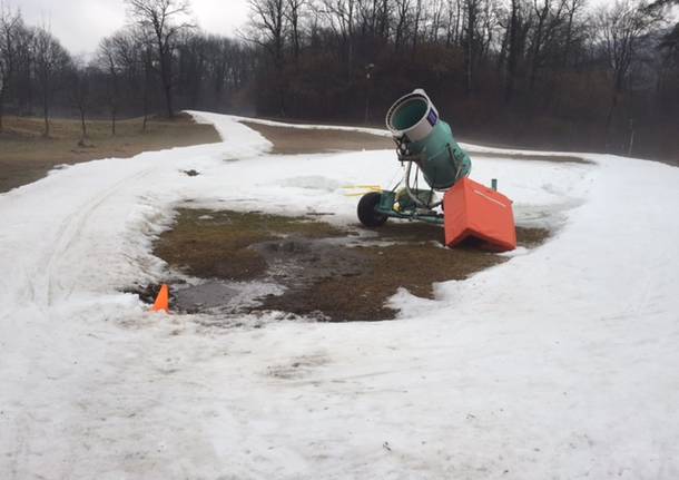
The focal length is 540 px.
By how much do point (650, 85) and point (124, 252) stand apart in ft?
248

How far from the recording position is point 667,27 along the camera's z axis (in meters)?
52.4

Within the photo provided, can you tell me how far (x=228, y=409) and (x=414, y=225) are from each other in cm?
822

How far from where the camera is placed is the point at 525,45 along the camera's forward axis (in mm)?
61719

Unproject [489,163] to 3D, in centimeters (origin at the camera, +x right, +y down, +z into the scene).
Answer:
(633, -325, 2294)

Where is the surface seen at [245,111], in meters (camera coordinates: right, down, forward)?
(-13.58, -18.48, 78.38)

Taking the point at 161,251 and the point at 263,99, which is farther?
the point at 263,99

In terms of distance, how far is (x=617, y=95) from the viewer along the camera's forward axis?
2180 inches

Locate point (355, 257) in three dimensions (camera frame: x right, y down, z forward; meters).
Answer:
(0.26, 0.28, 8.62)

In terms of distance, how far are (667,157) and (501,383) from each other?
49412 millimetres

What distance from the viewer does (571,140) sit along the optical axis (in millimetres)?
53031

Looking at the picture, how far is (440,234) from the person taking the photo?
10.5 meters

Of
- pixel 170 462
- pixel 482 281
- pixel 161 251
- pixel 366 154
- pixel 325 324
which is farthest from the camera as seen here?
pixel 366 154

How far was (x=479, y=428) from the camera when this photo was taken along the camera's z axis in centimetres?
346

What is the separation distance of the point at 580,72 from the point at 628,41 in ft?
23.5

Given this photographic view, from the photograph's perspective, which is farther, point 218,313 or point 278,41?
point 278,41

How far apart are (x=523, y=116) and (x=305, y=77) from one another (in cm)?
2327

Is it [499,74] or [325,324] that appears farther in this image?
[499,74]

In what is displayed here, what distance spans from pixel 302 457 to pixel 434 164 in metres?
7.83

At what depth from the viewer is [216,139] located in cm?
3469

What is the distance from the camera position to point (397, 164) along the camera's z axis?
20906 mm

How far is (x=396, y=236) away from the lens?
10.3 meters

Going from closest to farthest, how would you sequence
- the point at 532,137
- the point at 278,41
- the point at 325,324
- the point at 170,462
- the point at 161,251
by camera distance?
the point at 170,462 < the point at 325,324 < the point at 161,251 < the point at 532,137 < the point at 278,41
